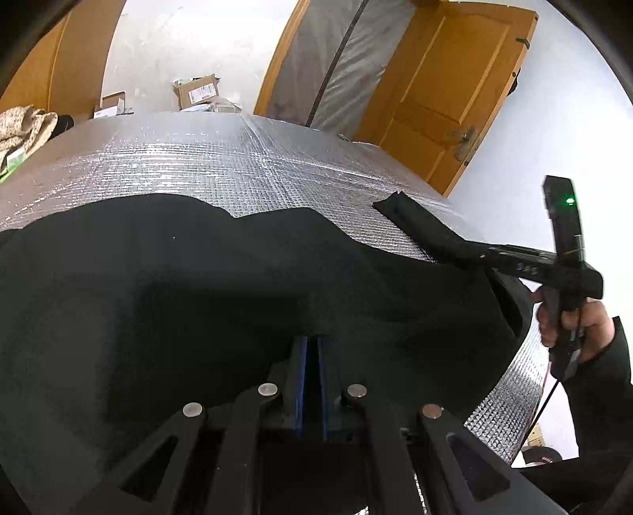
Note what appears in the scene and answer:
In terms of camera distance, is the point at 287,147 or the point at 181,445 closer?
the point at 181,445

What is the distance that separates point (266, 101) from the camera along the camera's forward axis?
107.3cm

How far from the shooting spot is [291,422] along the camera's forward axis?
0.062 metres

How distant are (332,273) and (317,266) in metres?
0.011

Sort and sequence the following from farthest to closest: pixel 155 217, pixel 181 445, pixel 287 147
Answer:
pixel 287 147 → pixel 155 217 → pixel 181 445

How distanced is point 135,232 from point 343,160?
38.6 centimetres

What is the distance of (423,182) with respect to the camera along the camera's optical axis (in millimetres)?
569

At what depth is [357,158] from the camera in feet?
1.534

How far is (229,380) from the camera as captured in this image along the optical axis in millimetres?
97

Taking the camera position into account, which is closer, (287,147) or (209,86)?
(287,147)

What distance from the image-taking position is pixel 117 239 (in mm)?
106

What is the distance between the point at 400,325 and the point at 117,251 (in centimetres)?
17.9

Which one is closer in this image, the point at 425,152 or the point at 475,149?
the point at 475,149

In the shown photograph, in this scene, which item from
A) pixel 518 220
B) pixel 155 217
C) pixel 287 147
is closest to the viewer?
pixel 155 217

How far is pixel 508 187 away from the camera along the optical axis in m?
0.774

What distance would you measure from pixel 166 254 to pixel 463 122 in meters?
1.248

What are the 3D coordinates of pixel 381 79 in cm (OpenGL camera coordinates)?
(49.4, 146.2, -130.1)

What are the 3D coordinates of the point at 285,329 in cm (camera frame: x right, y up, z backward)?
(-1.4, -2.6, -12.2)

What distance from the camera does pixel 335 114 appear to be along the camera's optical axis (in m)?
1.486

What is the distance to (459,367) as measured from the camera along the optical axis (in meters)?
0.141

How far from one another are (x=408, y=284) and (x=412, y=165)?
1.230 metres

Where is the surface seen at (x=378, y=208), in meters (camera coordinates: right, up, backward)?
(0.082, 0.089, -0.296)

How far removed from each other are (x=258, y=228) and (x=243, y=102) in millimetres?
1327
